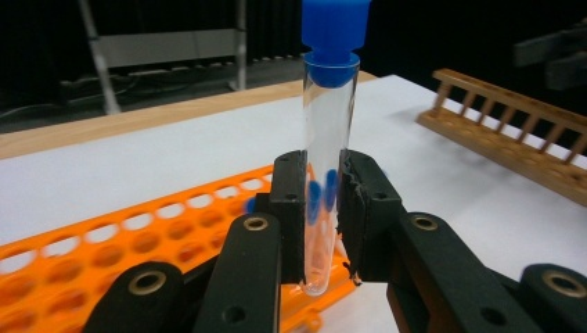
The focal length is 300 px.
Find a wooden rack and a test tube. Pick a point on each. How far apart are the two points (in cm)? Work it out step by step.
Wooden rack: pixel (555, 171), depth ≈ 38.9 cm
Test tube: pixel (328, 79), depth ≈ 6.4 cm
Gap in the image plane ≈ 33.5 cm
Depth gap = 38.9 - 6.4 = 32.5 cm
Total distance = sqrt(gap in the image plane^2 + depth gap^2) = sqrt(33.5^2 + 32.5^2) = 46.7 cm
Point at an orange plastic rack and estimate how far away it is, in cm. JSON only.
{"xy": [61, 265], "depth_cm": 17.9}
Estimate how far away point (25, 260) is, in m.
0.196
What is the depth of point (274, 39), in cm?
238.5
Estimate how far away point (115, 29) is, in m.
1.593
